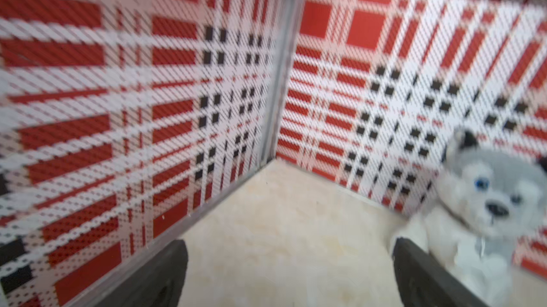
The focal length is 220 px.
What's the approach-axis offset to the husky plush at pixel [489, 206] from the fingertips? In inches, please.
5.2 inches from the fingertips.
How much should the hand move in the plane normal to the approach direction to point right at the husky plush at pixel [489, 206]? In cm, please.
You'd move 24.2 centimeters right and 11.1 centimeters down.
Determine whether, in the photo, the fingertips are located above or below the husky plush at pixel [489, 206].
In the photo, the fingertips are below the husky plush at pixel [489, 206].
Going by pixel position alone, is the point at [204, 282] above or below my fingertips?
In the photo, the point at [204, 282] is below the fingertips.
